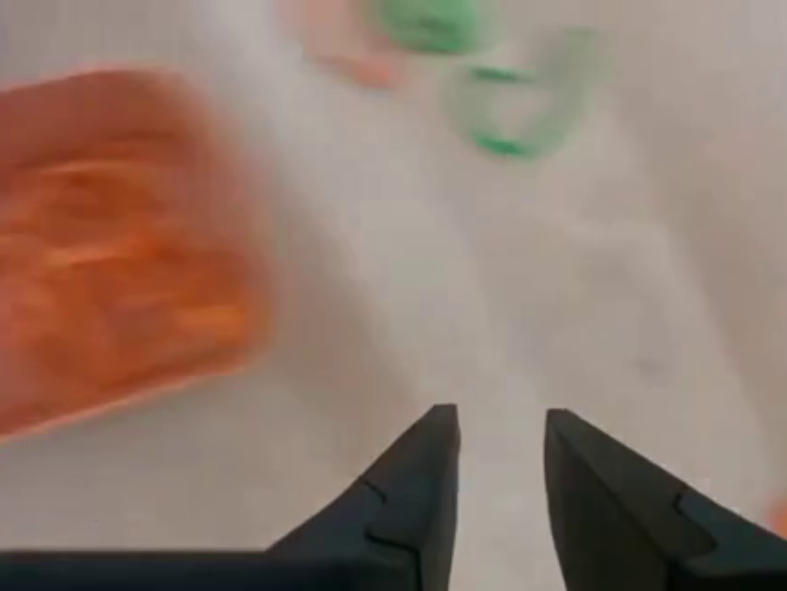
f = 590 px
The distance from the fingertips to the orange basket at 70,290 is twenty centimetres.
